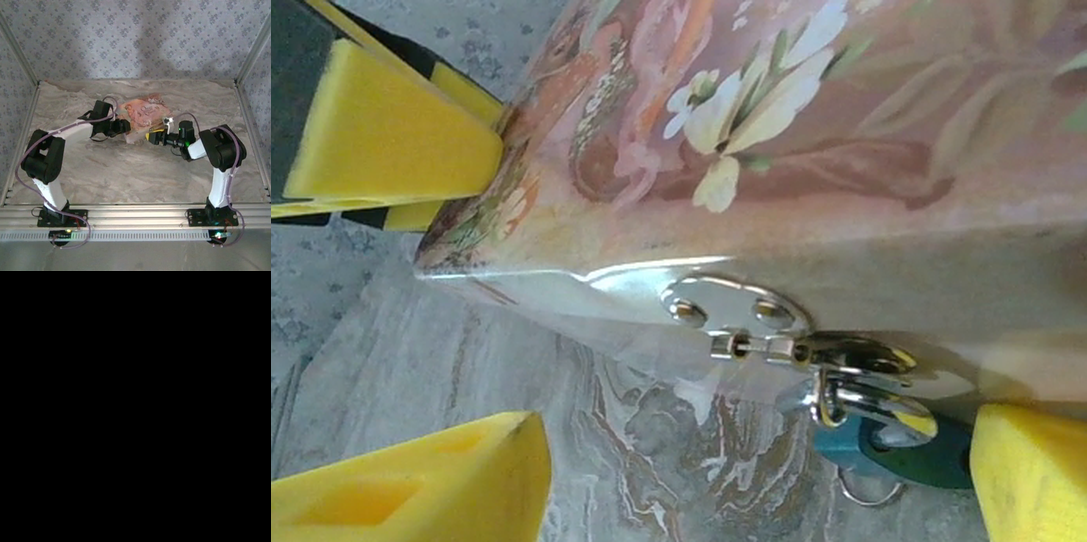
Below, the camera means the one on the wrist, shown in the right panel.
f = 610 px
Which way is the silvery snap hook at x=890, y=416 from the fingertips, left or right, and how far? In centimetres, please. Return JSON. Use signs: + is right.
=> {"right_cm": 1.9}
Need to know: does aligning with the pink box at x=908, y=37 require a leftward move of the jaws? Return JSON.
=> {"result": false}
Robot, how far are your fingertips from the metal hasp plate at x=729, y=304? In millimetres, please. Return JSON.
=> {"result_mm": 31}
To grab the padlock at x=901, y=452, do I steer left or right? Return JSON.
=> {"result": "right"}
